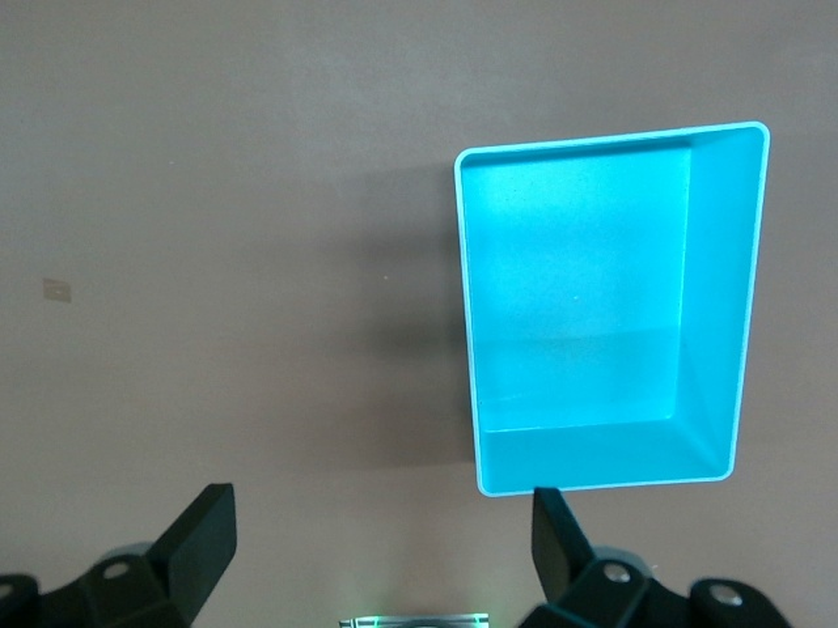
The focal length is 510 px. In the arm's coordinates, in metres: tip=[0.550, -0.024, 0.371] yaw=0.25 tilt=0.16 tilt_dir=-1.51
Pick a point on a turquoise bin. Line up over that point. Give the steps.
Turquoise bin: at (609, 247)
Going straight down, the gripper lands at: (418, 274)
Offset right in the image ≈ 0.192 m
Offset up in the image ≈ 0.026 m
Image right, in the arm's axes = (cos(yaw), sin(yaw)) = (cos(0.25), sin(0.25)) = (0.969, 0.247)
Image up, in the arm's axes = (-sin(yaw), cos(yaw)) = (-0.247, 0.969)
Move = offset right × image right + offset up × image up = 0.192 × (0.969, 0.247) + 0.026 × (-0.247, 0.969) = (0.180, 0.073) m
New position = tip + move = (0.550, -0.024) + (0.180, 0.073) = (0.730, 0.049) m
Length of the move = √(0.180² + 0.073²) = 0.194 m
Lined up already (within 0.02 m)? 0.194 ≥ 0.02, so no
